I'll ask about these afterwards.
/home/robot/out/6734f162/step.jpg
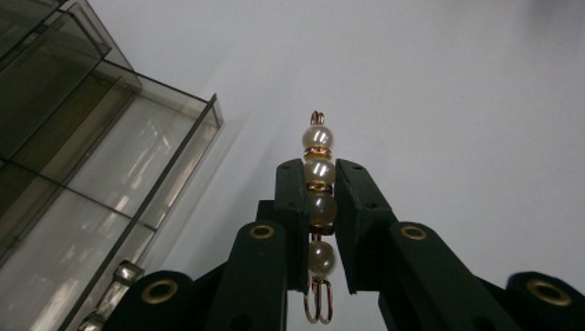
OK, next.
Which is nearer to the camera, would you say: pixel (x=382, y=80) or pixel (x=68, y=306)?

pixel (x=68, y=306)

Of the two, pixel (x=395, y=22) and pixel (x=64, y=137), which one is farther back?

pixel (x=395, y=22)

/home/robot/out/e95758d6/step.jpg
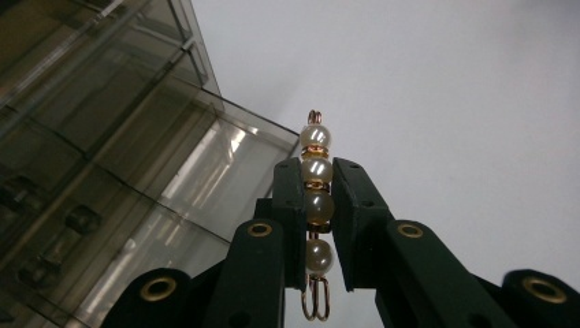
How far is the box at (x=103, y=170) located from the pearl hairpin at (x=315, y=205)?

approximately 11 centimetres

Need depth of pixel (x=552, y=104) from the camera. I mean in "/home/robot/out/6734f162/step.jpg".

approximately 21 centimetres

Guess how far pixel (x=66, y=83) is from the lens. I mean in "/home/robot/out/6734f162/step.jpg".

approximately 15 centimetres

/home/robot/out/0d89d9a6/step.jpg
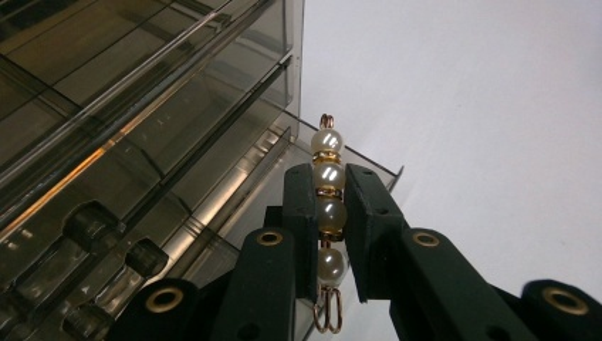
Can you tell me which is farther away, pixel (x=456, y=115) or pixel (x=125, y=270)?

pixel (x=456, y=115)

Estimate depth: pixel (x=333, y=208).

approximately 9 centimetres

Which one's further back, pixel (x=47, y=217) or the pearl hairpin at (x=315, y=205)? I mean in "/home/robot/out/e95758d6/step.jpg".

pixel (x=47, y=217)

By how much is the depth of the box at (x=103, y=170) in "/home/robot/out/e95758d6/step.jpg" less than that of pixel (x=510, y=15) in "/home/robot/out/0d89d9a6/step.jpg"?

13 centimetres

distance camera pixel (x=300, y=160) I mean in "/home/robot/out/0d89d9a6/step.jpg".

approximately 19 centimetres

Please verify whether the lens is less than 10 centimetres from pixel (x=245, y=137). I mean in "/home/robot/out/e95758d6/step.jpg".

no

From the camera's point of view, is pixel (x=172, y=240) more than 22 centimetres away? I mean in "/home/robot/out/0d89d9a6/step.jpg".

no

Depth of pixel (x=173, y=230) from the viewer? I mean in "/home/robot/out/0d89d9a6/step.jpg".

approximately 13 centimetres

